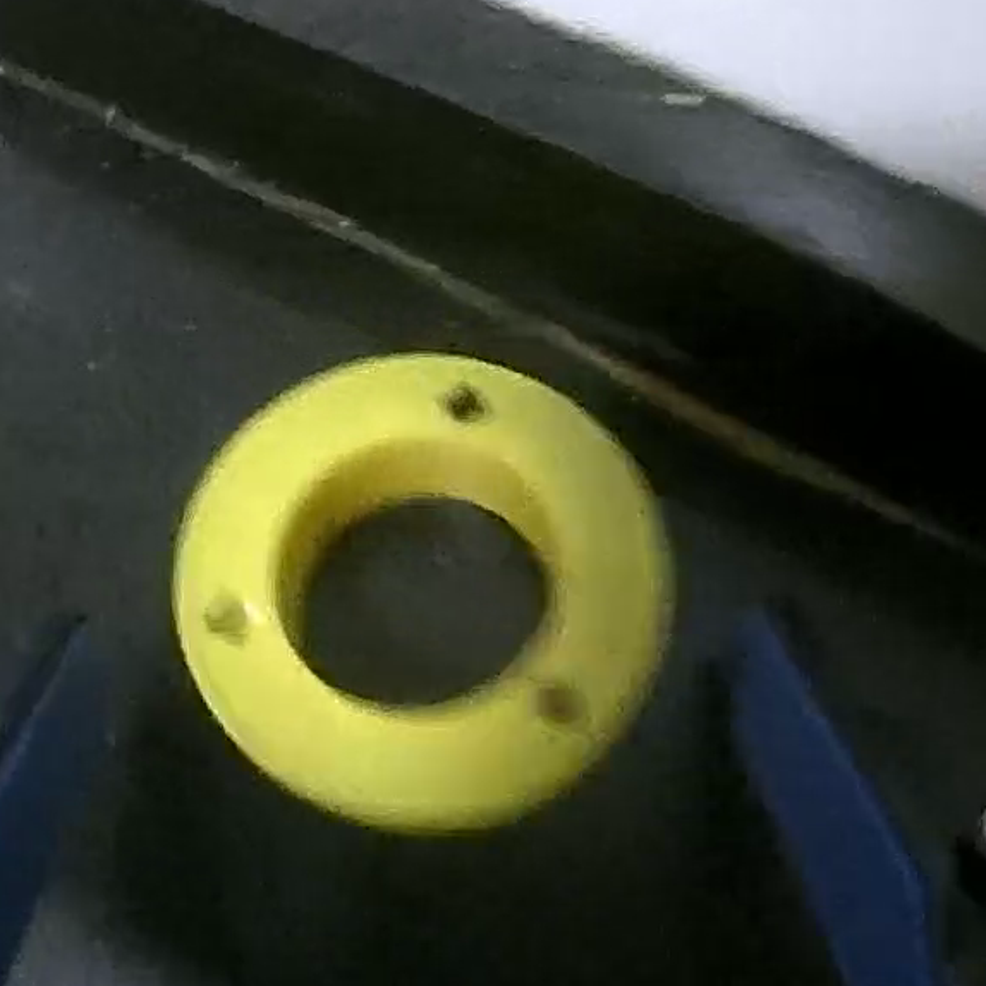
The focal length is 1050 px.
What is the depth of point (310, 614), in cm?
13.9
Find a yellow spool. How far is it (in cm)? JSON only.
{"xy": [394, 430], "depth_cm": 12.9}
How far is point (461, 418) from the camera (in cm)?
13.3
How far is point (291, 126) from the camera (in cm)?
16.1
